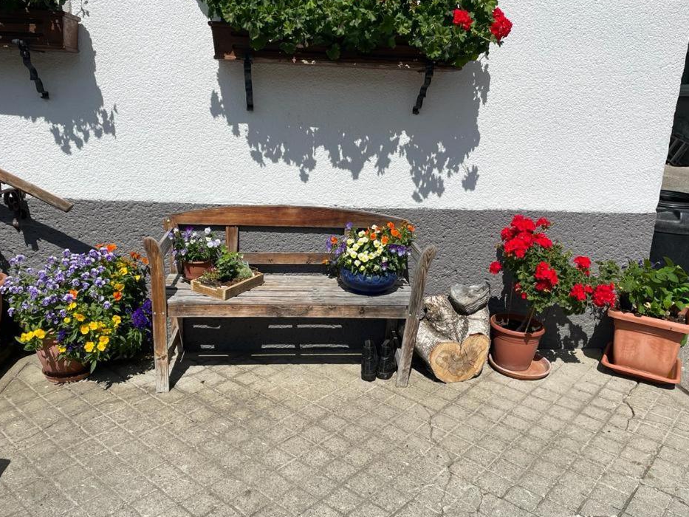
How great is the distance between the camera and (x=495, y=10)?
10.8ft

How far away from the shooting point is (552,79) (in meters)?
3.73

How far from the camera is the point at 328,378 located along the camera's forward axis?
3.74 m

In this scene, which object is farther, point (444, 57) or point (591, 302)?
point (591, 302)

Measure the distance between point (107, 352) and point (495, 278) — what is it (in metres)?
2.79

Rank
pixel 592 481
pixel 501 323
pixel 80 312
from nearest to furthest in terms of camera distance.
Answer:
pixel 592 481 → pixel 80 312 → pixel 501 323

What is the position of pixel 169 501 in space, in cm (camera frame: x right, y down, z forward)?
(-82, 114, 256)

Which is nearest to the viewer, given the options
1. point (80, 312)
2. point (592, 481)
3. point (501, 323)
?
point (592, 481)

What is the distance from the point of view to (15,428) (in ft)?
9.96

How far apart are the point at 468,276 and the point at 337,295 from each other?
114 cm

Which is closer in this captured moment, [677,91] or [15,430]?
[15,430]

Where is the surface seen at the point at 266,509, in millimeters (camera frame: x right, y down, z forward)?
(-364, 1168, 2547)

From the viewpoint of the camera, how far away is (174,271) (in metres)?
3.85

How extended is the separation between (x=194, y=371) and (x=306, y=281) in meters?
0.99

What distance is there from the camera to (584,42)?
12.1ft

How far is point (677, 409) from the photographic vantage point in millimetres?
3538

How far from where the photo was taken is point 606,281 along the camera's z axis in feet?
12.8

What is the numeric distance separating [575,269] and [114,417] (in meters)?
3.06

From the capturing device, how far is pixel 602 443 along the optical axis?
317 centimetres

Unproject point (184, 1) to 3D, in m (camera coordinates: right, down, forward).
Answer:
(-1.00, -1.60, 3.38)

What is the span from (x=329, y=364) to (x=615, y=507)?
196 cm

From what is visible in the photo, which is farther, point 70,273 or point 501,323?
point 501,323

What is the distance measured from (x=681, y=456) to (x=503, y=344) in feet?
3.93
